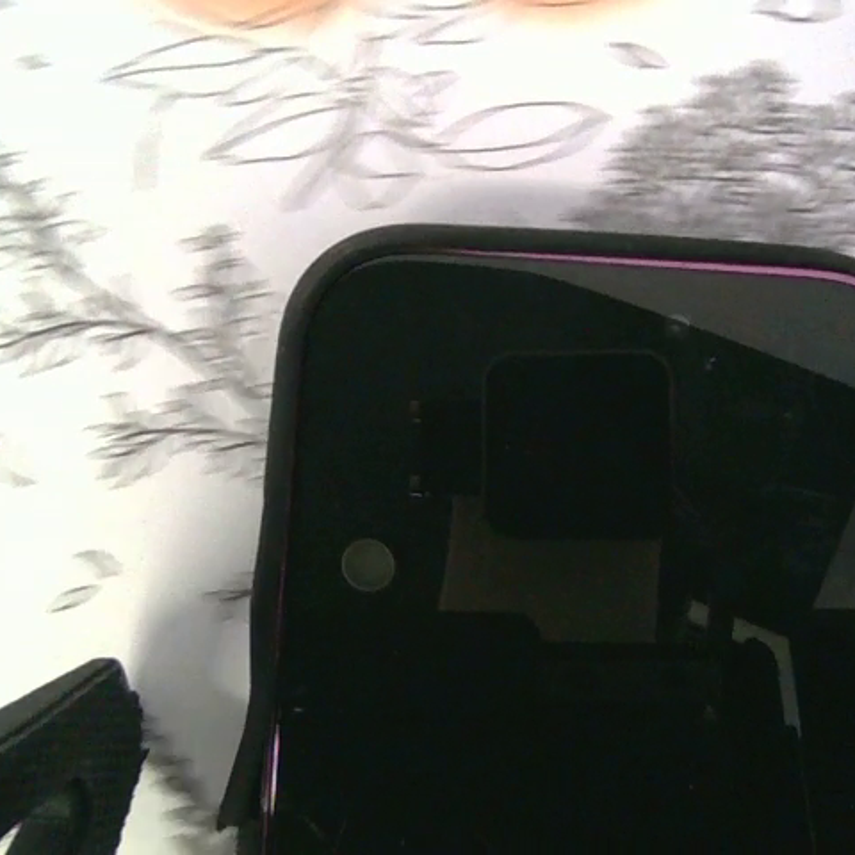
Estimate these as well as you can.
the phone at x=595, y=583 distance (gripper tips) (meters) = 0.021
